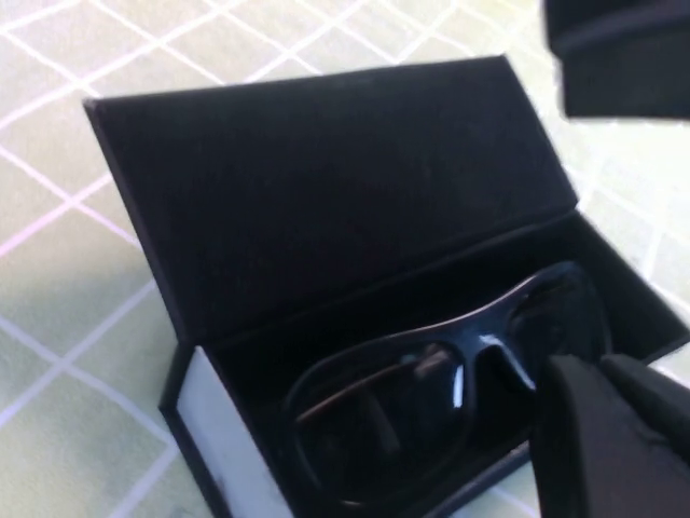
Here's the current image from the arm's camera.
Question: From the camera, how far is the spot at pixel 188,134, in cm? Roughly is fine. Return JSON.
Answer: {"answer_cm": 17}

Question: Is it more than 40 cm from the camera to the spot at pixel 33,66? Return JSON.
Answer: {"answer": false}

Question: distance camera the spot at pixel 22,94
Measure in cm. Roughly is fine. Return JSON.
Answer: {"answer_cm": 24}

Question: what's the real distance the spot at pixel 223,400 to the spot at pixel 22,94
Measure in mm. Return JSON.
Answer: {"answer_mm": 153}

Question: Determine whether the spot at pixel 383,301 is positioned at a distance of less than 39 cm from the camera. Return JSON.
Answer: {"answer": true}

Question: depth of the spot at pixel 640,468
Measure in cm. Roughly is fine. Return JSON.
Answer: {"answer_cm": 8}

